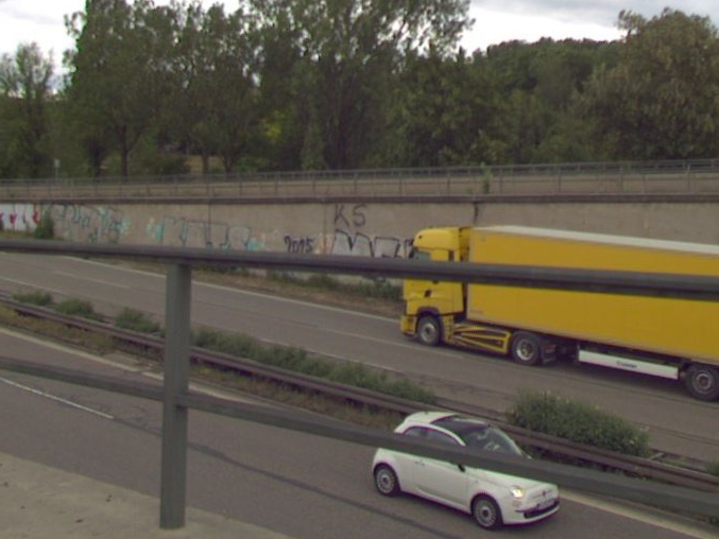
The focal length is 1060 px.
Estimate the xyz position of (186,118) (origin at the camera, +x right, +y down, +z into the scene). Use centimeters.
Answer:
(-1050, -888, 6350)

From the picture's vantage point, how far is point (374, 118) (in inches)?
2450

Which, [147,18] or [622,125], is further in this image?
[147,18]

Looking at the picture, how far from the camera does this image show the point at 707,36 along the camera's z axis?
4531cm

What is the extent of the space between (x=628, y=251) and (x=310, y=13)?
39965 mm

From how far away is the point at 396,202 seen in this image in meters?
43.4

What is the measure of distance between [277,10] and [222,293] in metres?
25.8

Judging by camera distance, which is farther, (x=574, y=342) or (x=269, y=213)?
(x=269, y=213)

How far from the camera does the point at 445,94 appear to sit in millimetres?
56054

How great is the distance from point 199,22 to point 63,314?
3714 cm

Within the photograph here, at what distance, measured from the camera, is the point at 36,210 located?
207 feet

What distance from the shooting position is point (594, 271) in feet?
102

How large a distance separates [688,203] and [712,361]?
793 cm

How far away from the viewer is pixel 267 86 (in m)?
76.8

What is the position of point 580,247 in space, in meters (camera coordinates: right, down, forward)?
(6.46, -0.65, 31.19)

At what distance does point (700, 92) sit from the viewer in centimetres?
4511

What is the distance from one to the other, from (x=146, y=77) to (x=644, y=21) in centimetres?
2987

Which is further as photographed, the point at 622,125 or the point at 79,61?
the point at 79,61

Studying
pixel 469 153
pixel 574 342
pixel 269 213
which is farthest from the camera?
pixel 469 153

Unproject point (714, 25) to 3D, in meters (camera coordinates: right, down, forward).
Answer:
(15.49, -10.33, 45.61)

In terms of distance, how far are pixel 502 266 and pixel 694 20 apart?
19647 mm

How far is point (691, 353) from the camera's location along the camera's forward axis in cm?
2922

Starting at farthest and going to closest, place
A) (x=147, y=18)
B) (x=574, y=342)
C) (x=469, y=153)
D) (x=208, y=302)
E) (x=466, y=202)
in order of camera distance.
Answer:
1. (x=147, y=18)
2. (x=469, y=153)
3. (x=208, y=302)
4. (x=466, y=202)
5. (x=574, y=342)
